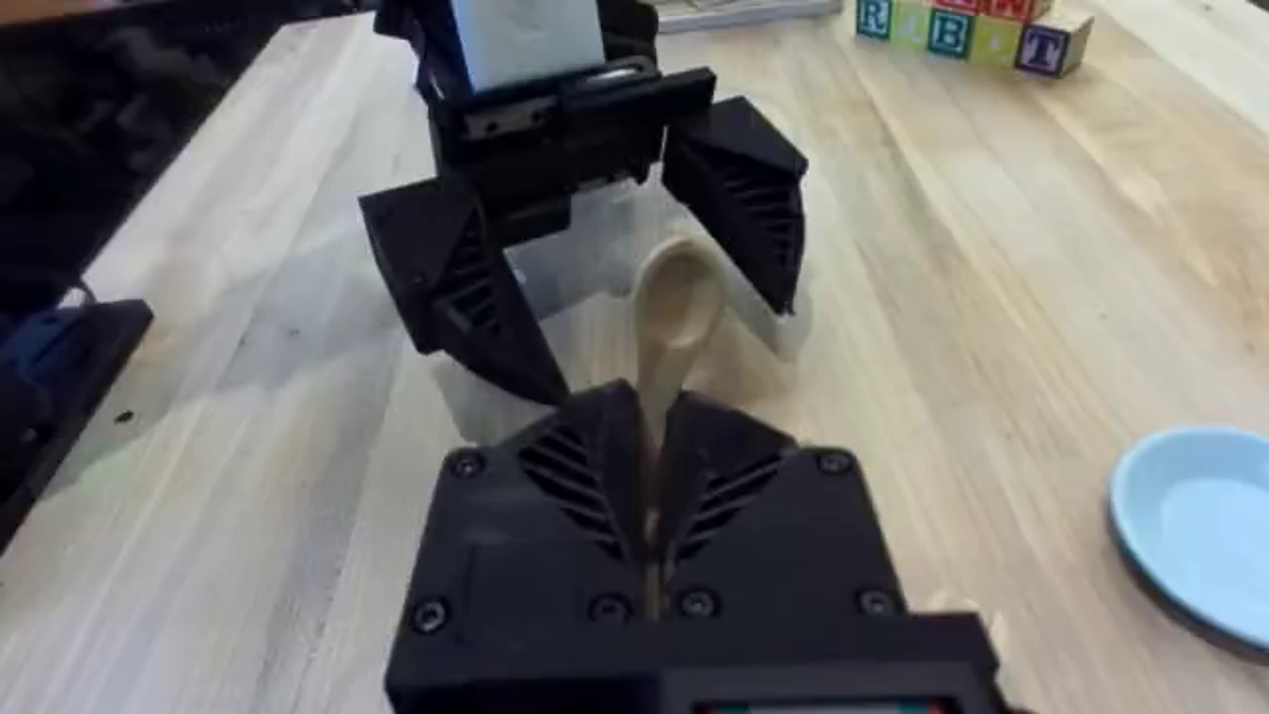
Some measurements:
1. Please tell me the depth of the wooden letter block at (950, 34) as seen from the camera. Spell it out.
forty-nine centimetres
